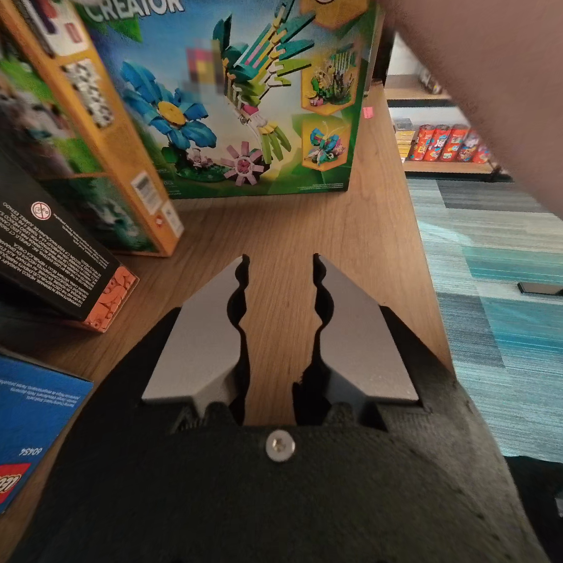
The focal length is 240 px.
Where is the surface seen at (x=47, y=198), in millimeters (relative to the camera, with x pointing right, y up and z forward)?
(-154, 54, 156)

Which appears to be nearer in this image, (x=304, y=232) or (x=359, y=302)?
(x=359, y=302)

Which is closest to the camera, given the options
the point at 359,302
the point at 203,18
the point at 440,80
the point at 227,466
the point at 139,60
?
the point at 227,466

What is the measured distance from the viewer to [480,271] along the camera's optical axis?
5.386ft

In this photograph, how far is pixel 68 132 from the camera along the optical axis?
0.163 meters

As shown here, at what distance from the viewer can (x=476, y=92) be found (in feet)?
0.434

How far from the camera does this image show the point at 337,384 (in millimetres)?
68

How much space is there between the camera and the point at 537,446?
1058 mm

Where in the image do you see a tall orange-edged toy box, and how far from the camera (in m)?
(100, 146), 0.169 m

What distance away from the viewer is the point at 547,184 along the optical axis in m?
0.123

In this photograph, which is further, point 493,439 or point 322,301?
point 322,301

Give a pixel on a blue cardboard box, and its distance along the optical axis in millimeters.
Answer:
(33, 426), 145 millimeters

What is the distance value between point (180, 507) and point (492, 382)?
1692 millimetres

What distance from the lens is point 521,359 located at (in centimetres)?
128.3

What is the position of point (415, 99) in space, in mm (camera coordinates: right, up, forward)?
(1064, 1443, 1873)

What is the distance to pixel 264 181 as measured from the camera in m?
0.285

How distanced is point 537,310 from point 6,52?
7.166ft

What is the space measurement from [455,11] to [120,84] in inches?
10.47

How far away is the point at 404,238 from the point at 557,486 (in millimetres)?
352
